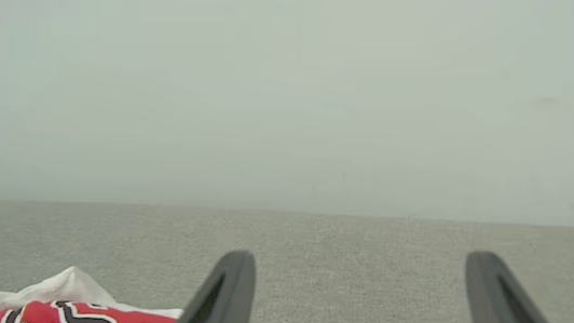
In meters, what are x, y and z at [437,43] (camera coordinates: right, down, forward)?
(0.166, -0.130, 0.586)

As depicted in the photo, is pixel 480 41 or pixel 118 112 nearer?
pixel 480 41

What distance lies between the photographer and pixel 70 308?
25.8cm

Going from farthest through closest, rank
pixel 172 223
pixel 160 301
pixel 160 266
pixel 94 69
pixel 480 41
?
pixel 94 69
pixel 480 41
pixel 172 223
pixel 160 266
pixel 160 301

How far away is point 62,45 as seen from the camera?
2.249 feet

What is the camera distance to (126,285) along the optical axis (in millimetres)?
390

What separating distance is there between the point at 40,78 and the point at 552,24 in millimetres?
608

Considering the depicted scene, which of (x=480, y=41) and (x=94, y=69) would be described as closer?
(x=480, y=41)

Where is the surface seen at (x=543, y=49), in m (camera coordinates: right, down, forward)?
(0.278, -0.124, 0.563)

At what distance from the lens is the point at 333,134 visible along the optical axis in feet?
2.125

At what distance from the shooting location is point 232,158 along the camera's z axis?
0.689 metres

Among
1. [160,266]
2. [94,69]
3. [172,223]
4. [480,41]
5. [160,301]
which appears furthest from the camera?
[94,69]

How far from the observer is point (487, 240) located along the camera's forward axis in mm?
433

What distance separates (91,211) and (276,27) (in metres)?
0.280

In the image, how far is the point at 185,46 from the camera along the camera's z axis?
65.1 centimetres

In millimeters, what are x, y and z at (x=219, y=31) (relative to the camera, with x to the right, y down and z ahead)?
(-74, -145, 636)

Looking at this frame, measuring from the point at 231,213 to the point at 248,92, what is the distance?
0.195 meters

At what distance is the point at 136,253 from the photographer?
0.438 m

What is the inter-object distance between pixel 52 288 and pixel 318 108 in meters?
0.406

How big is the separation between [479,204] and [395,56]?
0.211 metres

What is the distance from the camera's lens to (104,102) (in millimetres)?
700

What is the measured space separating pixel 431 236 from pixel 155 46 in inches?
15.75

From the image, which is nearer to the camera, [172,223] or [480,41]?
[172,223]
